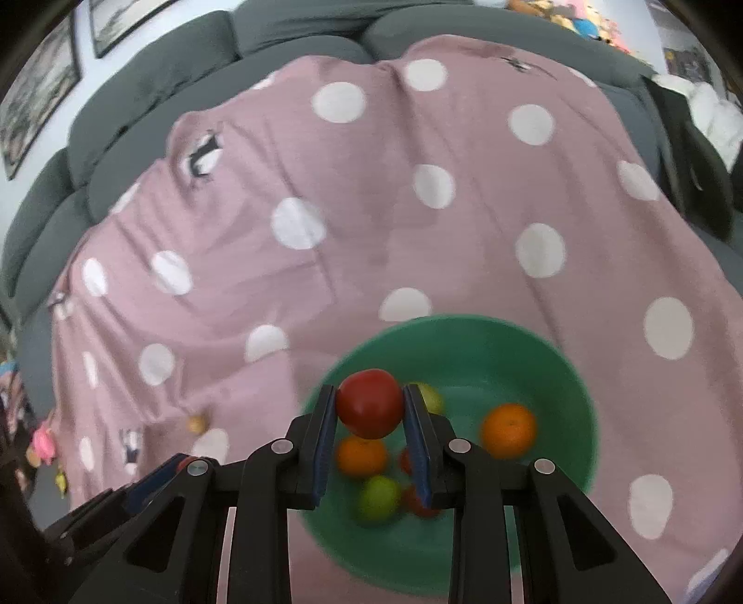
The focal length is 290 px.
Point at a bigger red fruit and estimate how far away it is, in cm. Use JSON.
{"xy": [370, 405], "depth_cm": 10.5}
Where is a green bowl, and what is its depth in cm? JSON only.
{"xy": [481, 364], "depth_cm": 23.7}
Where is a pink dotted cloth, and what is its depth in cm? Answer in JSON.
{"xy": [342, 202], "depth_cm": 34.4}
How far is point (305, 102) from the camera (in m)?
0.287
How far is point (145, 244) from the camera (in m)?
0.311
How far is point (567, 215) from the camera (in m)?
0.275
